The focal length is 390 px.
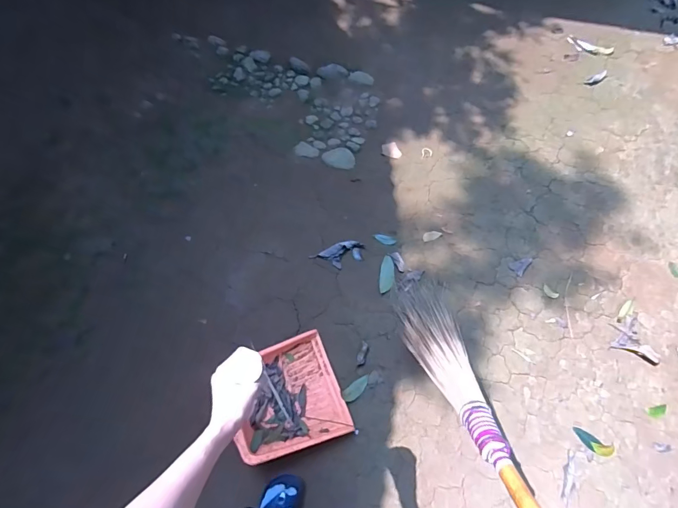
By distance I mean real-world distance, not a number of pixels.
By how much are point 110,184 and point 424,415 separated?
4.307 ft

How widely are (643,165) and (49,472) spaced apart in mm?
2230

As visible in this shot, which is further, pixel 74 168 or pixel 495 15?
pixel 495 15

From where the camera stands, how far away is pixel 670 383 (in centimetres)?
122.2

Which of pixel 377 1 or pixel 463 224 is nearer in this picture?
pixel 463 224

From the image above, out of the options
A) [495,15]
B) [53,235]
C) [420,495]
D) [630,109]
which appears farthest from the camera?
[495,15]

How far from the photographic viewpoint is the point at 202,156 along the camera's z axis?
4.837 ft

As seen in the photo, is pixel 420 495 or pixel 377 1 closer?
pixel 420 495

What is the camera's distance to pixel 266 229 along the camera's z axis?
137.9 cm

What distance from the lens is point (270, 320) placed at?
1.263 m

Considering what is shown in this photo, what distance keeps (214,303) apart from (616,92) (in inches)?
73.78

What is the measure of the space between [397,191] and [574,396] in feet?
2.865

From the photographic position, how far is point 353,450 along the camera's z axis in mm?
1122

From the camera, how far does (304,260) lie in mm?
1344

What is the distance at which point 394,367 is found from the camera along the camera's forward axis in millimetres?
1207

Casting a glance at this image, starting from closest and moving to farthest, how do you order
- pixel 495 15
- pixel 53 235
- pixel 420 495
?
pixel 420 495
pixel 53 235
pixel 495 15

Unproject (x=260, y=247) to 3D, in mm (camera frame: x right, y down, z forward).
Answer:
(-268, -21, 1354)

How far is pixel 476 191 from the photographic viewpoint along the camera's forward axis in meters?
1.495

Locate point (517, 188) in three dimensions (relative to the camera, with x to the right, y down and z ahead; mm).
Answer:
(676, -248, 1490)

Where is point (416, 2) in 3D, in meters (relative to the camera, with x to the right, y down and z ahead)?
(0.373, -1.210, 1.895)

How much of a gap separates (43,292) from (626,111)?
7.568ft

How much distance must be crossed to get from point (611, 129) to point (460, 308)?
1060 millimetres

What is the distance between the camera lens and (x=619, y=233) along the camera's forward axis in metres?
1.425
